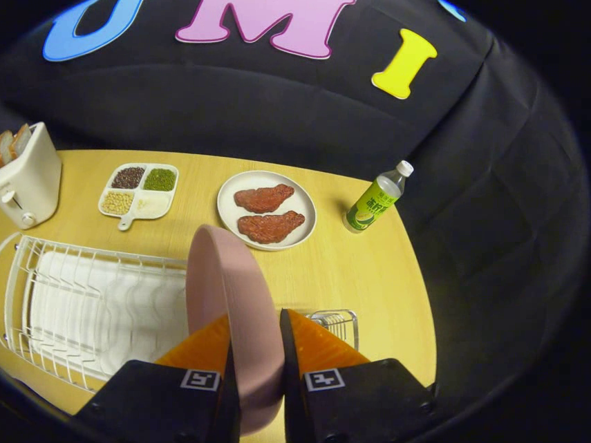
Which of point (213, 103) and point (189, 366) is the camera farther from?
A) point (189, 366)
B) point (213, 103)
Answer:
B
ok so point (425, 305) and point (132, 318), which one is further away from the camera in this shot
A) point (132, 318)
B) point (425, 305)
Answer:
B
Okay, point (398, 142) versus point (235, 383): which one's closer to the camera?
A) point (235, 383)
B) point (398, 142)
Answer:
A
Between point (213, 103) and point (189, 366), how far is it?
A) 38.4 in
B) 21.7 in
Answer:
B
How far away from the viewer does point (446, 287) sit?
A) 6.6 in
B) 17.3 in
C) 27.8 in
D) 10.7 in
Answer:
C
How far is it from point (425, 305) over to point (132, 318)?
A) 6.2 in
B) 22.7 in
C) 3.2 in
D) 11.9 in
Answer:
B
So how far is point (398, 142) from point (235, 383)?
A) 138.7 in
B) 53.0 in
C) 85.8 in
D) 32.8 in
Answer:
D
